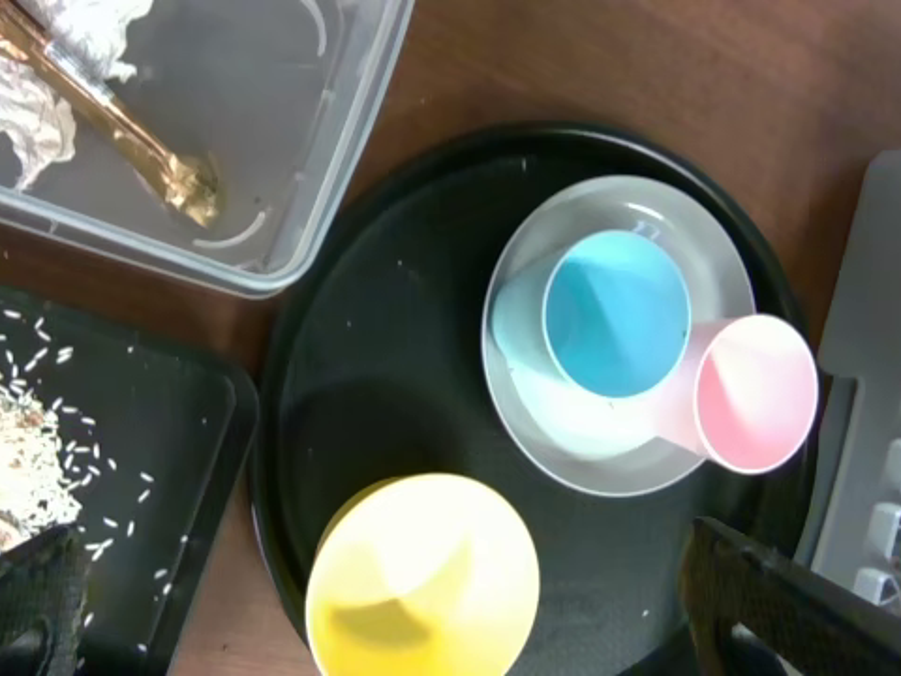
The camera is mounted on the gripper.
What's the sideways correction so the jaws line up with the shallow black tray near x=378, y=406? In millimetres, please. Return JSON. Use signs: + is right.
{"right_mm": -7}
How much further along its pointing direction must the tool tip go to reach the level of the yellow bowl near x=423, y=579? In millimetres, please. Return JSON.
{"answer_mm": 178}
What's the lateral misalignment of the yellow bowl near x=423, y=579 relative to the jaws? In millimetres, please. Return JSON. Count right as positive.
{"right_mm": 19}
Ignoring left-right and up-down, how far ahead of the fingers along the tool axis is the shallow black tray near x=378, y=406? In millimetres, please. Return JSON.
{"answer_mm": 218}
